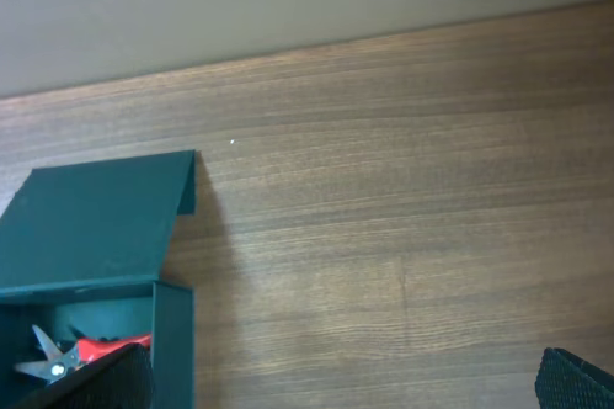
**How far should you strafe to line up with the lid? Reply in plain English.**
Lining my fingers up with the lid takes a sideways move of 269 millimetres to the left.

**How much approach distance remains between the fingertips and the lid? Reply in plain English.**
Moving straight along its axis, the tool tip reaches the level of the lid after 283 millimetres.

